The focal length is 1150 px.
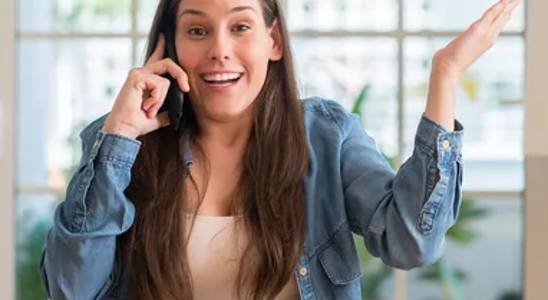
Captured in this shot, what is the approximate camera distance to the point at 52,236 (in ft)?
5.66

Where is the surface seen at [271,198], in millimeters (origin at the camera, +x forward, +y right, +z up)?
(1788, -3, -76)

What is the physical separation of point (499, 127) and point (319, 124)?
123 cm

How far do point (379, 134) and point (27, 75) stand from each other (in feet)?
3.19

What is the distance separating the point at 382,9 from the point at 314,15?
18 centimetres

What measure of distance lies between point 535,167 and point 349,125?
3.95ft

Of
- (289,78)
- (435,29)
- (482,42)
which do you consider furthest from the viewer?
(435,29)

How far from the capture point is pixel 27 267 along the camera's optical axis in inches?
125

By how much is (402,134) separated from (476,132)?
0.20m

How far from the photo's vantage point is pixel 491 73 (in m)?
3.04

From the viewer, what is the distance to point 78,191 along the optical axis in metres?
1.71

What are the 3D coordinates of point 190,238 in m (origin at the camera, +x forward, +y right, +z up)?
(1.82, -0.13, -0.14)

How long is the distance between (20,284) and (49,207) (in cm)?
23

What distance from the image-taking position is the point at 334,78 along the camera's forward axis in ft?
10.1

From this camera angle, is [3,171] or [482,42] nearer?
[482,42]

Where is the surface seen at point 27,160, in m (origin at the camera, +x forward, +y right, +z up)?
(3.18, -0.68, -0.03)

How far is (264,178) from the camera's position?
1.81m

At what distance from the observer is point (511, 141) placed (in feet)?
9.95

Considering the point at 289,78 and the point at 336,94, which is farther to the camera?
the point at 336,94

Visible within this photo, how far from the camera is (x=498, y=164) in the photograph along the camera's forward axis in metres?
3.03

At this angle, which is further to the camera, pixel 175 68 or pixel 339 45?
pixel 339 45

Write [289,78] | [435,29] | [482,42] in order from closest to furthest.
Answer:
[482,42]
[289,78]
[435,29]

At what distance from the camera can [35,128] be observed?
318cm
